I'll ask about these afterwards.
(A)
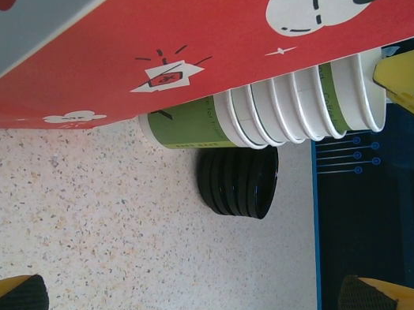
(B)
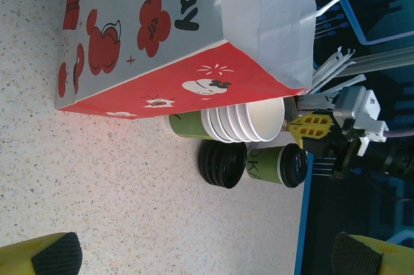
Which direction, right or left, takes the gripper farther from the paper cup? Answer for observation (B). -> Left
